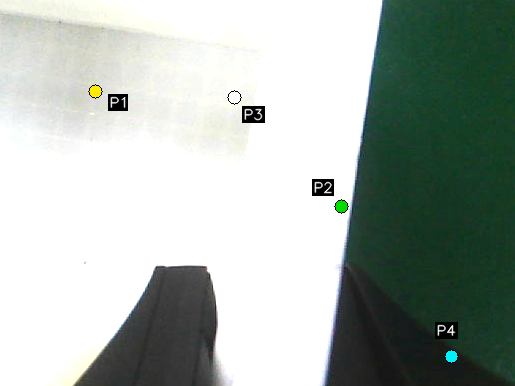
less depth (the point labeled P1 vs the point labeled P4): point labeled P4
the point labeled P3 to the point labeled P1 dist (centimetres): 8.9
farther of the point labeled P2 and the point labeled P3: point labeled P3
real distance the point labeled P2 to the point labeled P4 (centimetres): 3.1
